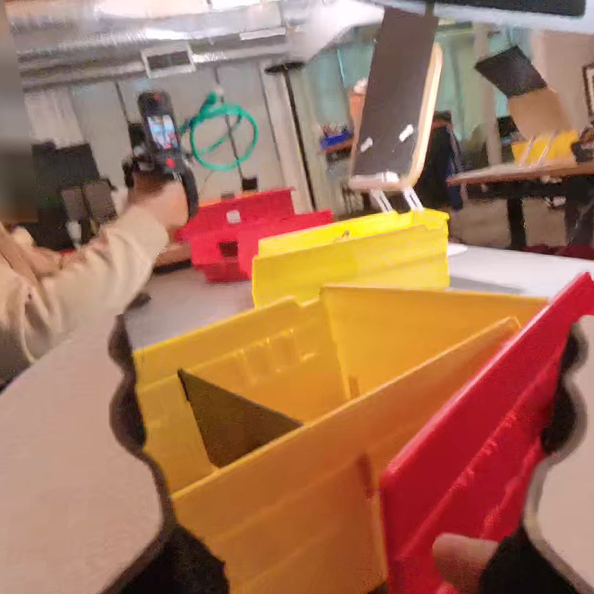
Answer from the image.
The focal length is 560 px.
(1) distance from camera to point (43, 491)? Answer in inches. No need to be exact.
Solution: I'd estimate 3in.
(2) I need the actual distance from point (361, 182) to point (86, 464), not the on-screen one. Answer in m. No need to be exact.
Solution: My estimate is 1.08m.
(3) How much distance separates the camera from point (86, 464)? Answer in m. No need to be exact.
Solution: The depth is 0.08m.
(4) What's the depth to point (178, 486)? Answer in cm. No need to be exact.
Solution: The depth is 39cm.
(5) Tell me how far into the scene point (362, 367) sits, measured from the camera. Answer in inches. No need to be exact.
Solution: 18in from the camera.
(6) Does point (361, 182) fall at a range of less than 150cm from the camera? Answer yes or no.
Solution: Yes
